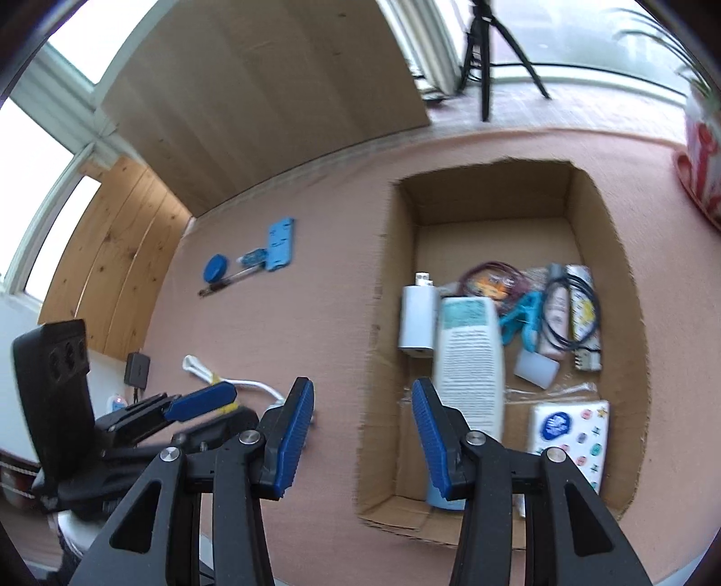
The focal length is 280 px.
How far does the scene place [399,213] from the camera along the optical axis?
0.216 meters

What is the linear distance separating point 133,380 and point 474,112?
2.391ft

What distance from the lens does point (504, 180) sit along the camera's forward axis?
197mm

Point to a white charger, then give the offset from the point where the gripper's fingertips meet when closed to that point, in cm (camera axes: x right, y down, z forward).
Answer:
(419,319), offset (3.9, -3.1, 6.2)

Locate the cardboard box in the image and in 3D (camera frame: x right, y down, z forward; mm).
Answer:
[388,316], at (18, 3, 190)

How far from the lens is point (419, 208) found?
24.3 centimetres

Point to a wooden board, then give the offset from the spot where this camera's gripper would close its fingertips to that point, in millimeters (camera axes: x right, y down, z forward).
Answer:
(271, 90), offset (-140, -374, 181)

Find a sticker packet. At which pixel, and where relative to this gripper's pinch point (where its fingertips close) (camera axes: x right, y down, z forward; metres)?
(569, 433), offset (0.123, 0.037, -0.008)

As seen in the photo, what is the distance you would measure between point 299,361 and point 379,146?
320mm

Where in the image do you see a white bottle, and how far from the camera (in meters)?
(471, 361), 0.167 meters

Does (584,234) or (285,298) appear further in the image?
(285,298)

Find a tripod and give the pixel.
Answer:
(484,54)

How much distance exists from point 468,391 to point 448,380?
1.5 cm

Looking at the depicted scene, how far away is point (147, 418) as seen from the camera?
0.142 m

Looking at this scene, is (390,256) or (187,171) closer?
(390,256)

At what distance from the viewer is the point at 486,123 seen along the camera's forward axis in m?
0.294

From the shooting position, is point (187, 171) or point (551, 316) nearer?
point (551, 316)

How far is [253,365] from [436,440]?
25.9 cm

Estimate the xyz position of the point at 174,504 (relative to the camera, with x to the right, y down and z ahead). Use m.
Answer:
(-0.046, 0.047, 0.044)

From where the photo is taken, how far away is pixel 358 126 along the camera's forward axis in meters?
0.365

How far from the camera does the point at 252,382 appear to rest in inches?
10.66

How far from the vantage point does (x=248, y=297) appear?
0.337 m

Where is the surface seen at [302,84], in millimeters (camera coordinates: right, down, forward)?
(-88, -337, 305)
